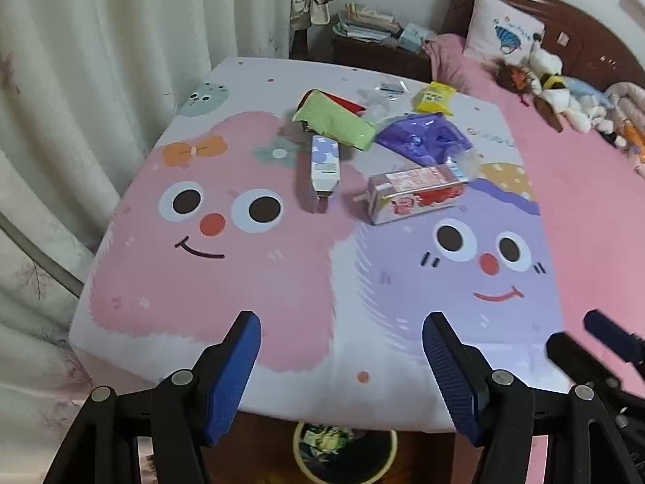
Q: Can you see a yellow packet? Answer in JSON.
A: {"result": true}
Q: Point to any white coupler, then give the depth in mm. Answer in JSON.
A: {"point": null, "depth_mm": null}
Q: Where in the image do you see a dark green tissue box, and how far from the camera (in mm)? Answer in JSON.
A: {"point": null, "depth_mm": null}
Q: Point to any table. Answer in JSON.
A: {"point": [392, 403]}
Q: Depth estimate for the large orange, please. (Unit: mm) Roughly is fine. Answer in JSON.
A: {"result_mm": null}
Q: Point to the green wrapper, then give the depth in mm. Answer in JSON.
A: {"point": [335, 125], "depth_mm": 421}
